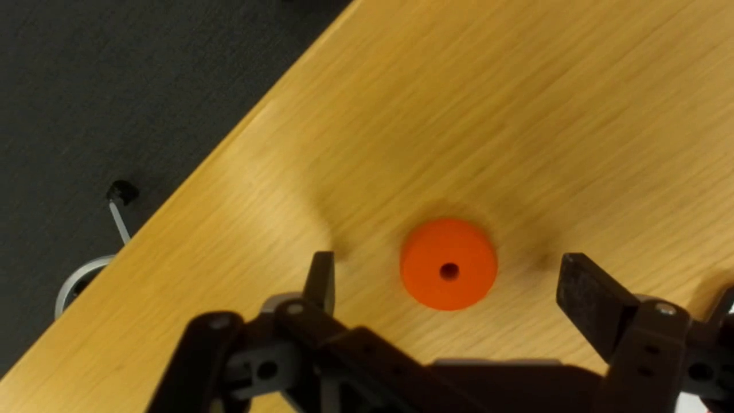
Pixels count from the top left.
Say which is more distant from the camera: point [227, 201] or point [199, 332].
Point [227, 201]
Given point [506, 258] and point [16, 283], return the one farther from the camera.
Point [16, 283]
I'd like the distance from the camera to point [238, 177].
0.164 m
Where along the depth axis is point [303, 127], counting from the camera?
0.156 m
